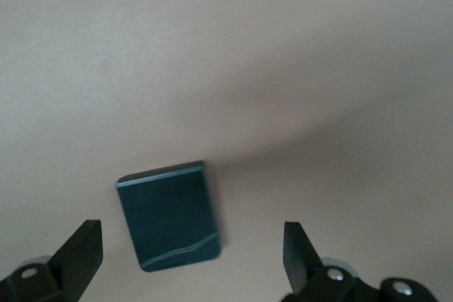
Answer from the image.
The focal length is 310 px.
1. Sideways move to line up with the black phone near (169,216), please. [metres] Return JSON. Positive means left.
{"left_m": 0.027}
2. From where this photo was taken, how far away is the black phone near (169,216)? [metres] Return JSON.
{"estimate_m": 0.255}
